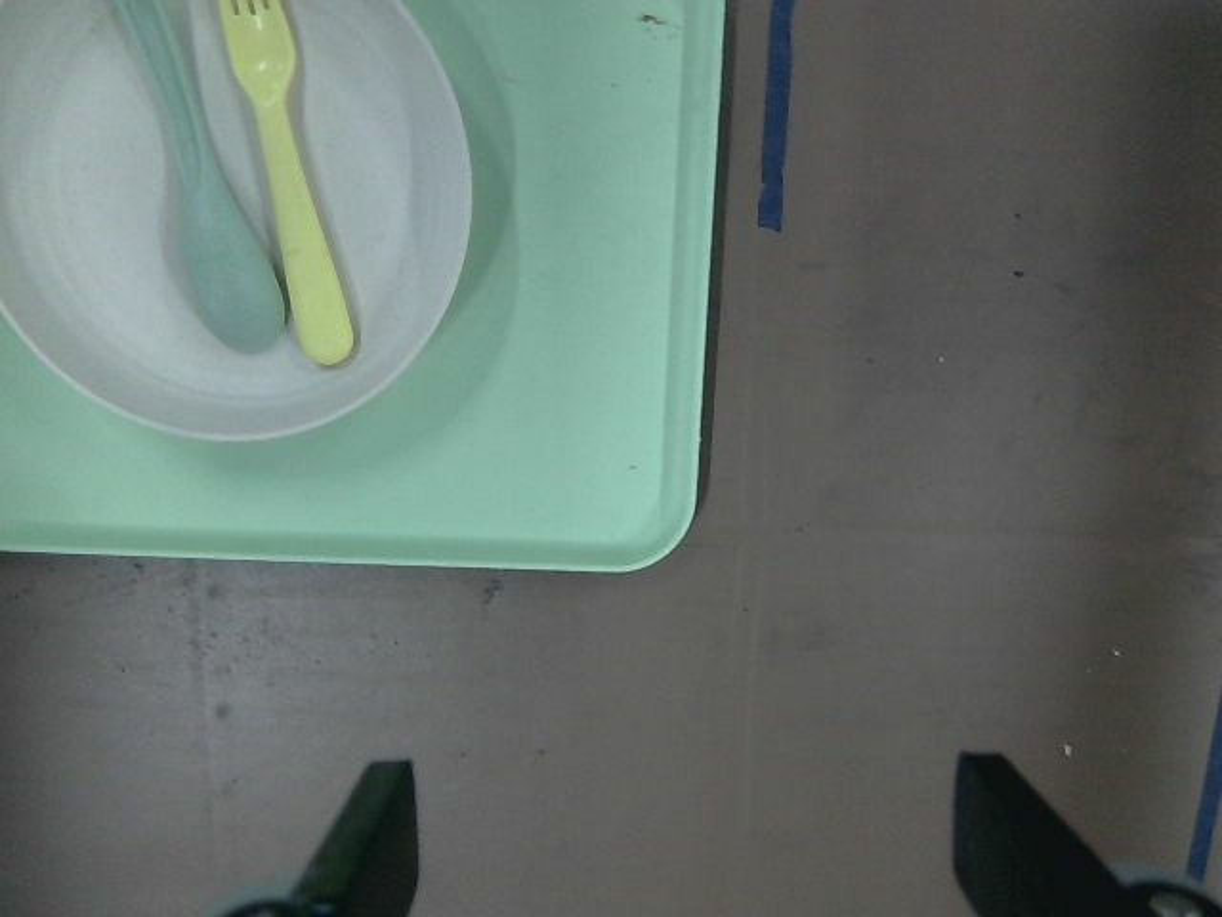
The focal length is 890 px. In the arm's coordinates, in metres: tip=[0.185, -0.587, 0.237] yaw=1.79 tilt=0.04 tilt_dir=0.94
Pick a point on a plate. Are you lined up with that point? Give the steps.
Plate: at (90, 272)
Where the gripper would land: (630, 518)
Error right in the image ≈ -0.220 m
Error up in the image ≈ 0.112 m
Image right, in the arm's axes = (cos(yaw), sin(yaw)) = (cos(1.79), sin(1.79)) = (-0.217, 0.976)
Image up, in the arm's axes = (-sin(yaw), cos(yaw)) = (-0.976, -0.217)
Move = error right × image right + error up × image up = -0.220 × (-0.217, 0.976) + 0.112 × (-0.976, -0.217) = (-0.062, -0.239) m
New position = tip + move = (0.185, -0.587) + (-0.062, -0.239) = (0.123, -0.826) m
Distance to move = √((-0.062)² + (-0.239)²) = 0.247 m
Lined up (within 0.02 m)? 0.247 ≥ 0.02, so no
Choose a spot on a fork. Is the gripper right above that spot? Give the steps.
Fork: at (260, 42)
Where the gripper would land: (630, 518)
Error right in the image ≈ -0.140 m
Error up in the image ≈ 0.196 m
Image right, in the arm's axes = (cos(yaw), sin(yaw)) = (cos(1.79), sin(1.79)) = (-0.217, 0.976)
Image up, in the arm's axes = (-sin(yaw), cos(yaw)) = (-0.976, -0.217)
Move = error right × image right + error up × image up = -0.140 × (-0.217, 0.976) + 0.196 × (-0.976, -0.217) = (-0.161, -0.179) m
New position = tip + move = (0.185, -0.587) + (-0.161, -0.179) = (0.024, -0.766) m
Distance to move = √((-0.161)² + (-0.179)²) = 0.241 m
Lined up (within 0.02 m)? 0.241 ≥ 0.02, so no
